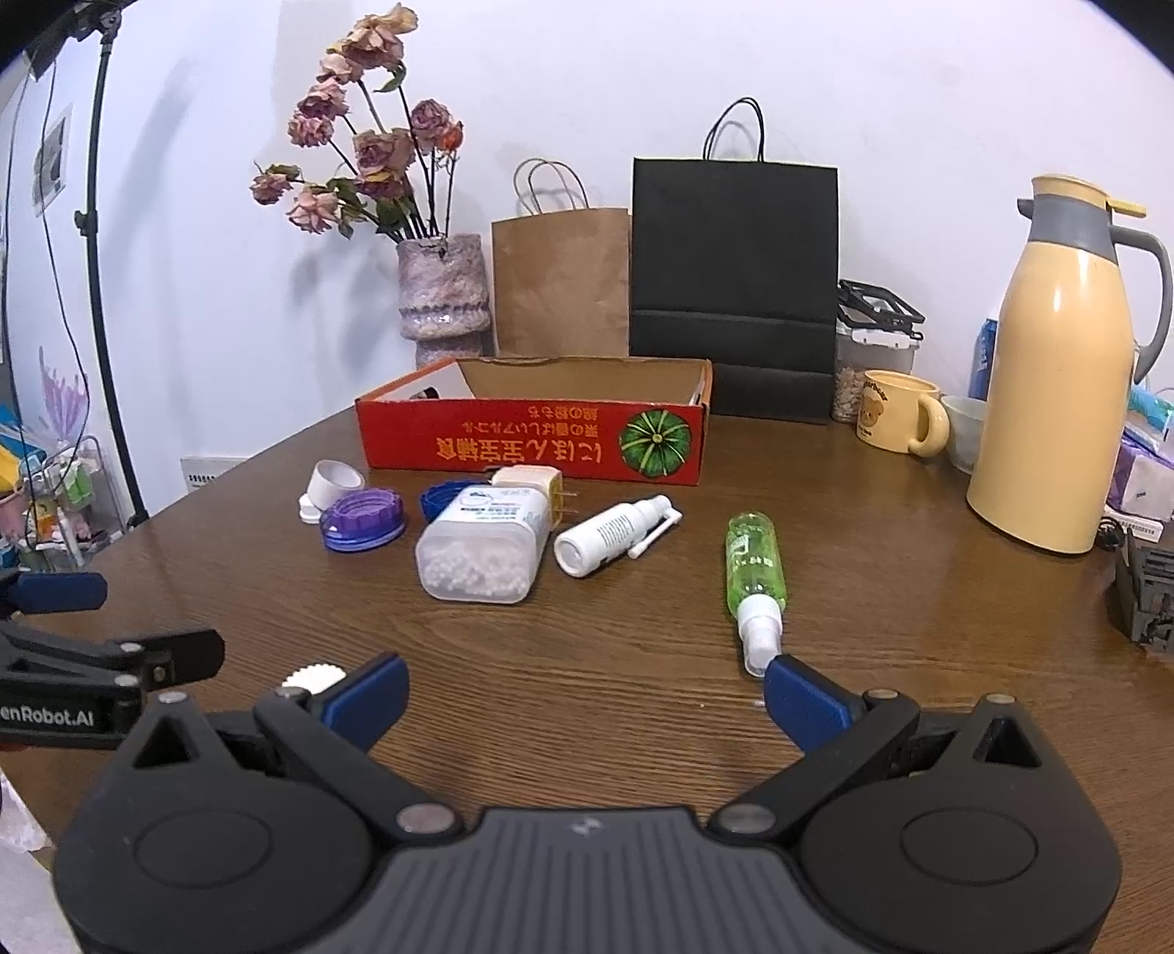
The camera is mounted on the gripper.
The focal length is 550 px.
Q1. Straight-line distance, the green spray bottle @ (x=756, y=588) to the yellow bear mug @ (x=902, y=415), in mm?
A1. That's roughly 388 millimetres.

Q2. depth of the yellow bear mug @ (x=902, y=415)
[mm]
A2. Maybe 516 millimetres.

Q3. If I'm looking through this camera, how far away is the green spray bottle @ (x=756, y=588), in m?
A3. It's roughly 0.269 metres from the lens.

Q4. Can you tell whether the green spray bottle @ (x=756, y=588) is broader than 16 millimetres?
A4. yep

